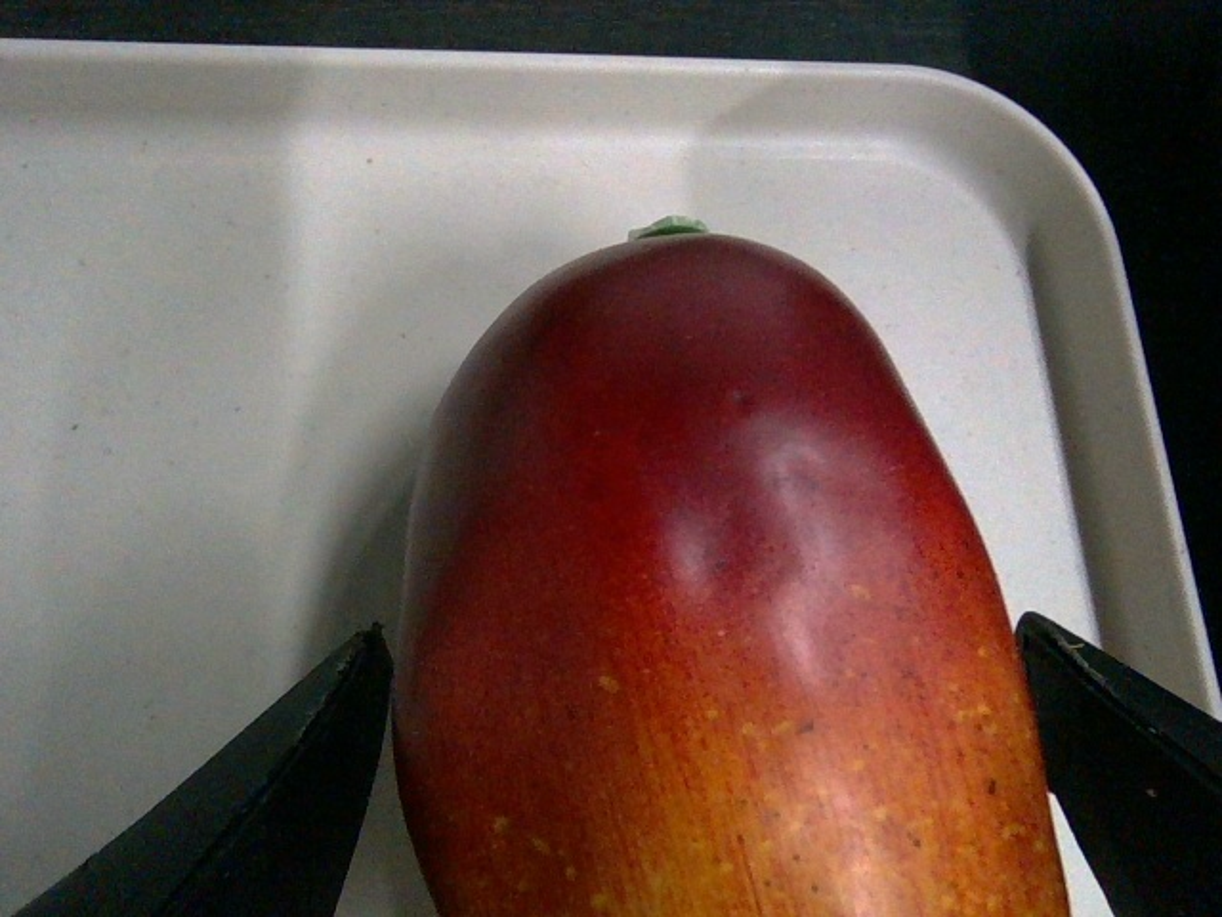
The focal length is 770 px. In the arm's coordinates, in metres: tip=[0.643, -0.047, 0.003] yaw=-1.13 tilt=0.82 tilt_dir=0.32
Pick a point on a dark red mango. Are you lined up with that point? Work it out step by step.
Dark red mango: pixel (726, 612)
Spot straight below the gripper: (698, 648)
Gap right in the image: about -0.005 m (measured in the arm's xy plane; from this camera angle, the point appears right of the landing spot)
Gap up in the image: about 0.001 m
Image right, in the arm's axes = (cos(yaw), sin(yaw)) = (cos(-1.13), sin(-1.13)) = (0.427, -0.904)
Image up, in the arm's axes = (-sin(yaw), cos(yaw)) = (0.904, 0.427)
Move = gap right * image right + gap up * image up = -0.005 * (0.427, -0.904) + 0.001 * (0.904, 0.427) = (-0.001, 0.005) m
Target = tip + move = (0.643, -0.047) + (-0.001, 0.005) = (0.642, -0.042) m
Length of the move = sqrt((-0.001)^2 + 0.005^2) = 0.005 m
Lined up (within 0.02 m)? 0.005 < 0.02, so yes
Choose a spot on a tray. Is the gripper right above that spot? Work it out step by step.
Tray: pixel (193, 287)
Spot straight below the gripper: (698, 648)
Gap right in the image: about -0.076 m
Gap up in the image: about 0.058 m
Image right, in the arm's axes = (cos(yaw), sin(yaw)) = (cos(-1.13), sin(-1.13)) = (0.427, -0.904)
Image up, in the arm's axes = (-sin(yaw), cos(yaw)) = (0.904, 0.427)
Move = gap right * image right + gap up * image up = -0.076 * (0.427, -0.904) + 0.058 * (0.904, 0.427) = (0.020, 0.093) m
Target = tip + move = (0.643, -0.047) + (0.020, 0.093) = (0.663, 0.046) m
Length of the move = sqrt(0.020^2 + 0.093^2) = 0.095 m
Lined up (within 0.02 m)? 0.095 >= 0.02, so no
